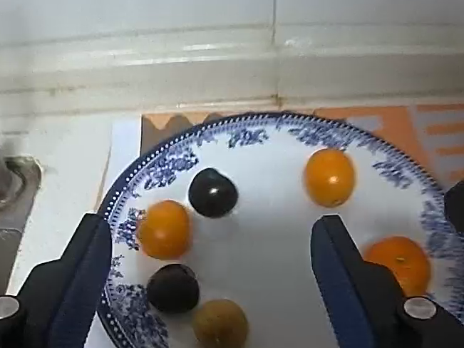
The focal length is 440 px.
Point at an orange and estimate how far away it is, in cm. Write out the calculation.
Pixel: (165, 229)
Endpoints: (137, 229), (192, 229)
Size in pixels = 192 - 137 = 55 px
Physical size ≈ 3.1 cm
Depth = focal length × physical size / size in pixels = 440 × 3.1 / 55 = 24.8 cm
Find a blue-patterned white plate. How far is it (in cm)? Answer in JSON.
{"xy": [266, 270], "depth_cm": 22.7}
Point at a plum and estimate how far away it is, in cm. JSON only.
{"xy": [174, 288], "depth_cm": 20.1}
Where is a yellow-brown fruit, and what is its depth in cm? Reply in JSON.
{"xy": [220, 327], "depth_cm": 18.3}
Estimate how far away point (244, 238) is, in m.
0.246
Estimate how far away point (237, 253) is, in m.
0.237
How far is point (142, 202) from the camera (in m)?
0.262
